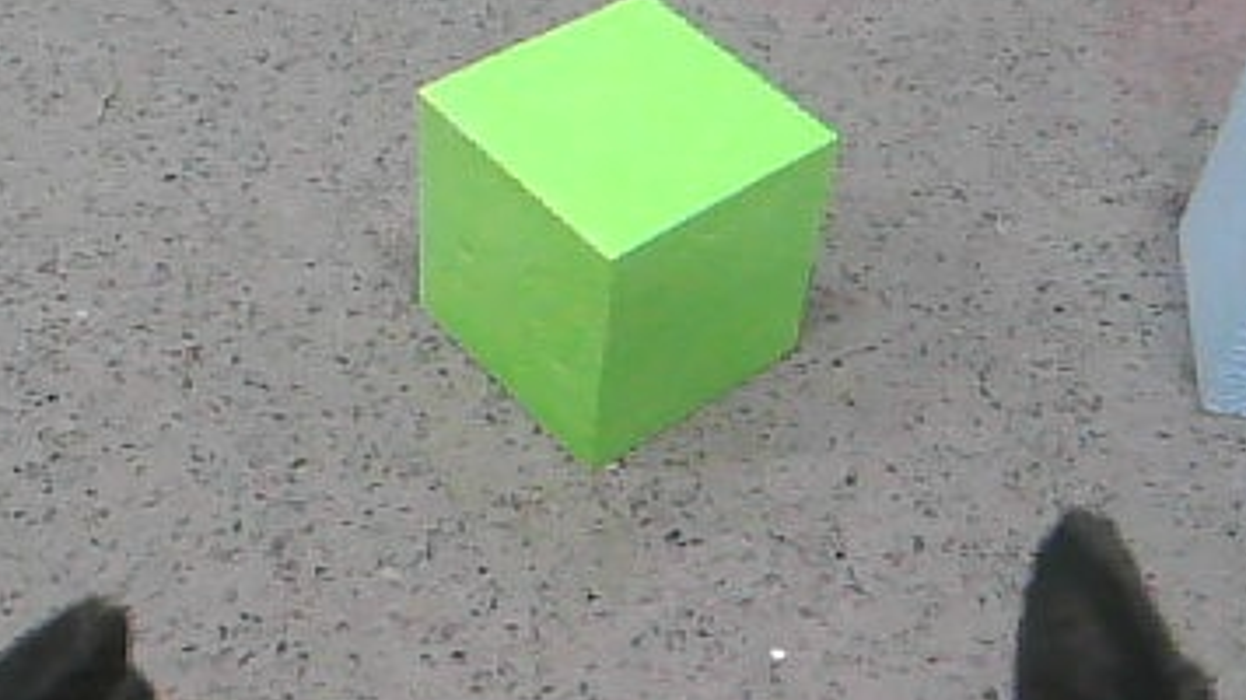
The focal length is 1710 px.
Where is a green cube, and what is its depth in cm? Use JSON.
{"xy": [624, 187], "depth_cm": 32.1}
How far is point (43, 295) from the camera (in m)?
0.38
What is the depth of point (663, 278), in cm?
32.4
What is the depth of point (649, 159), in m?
0.33
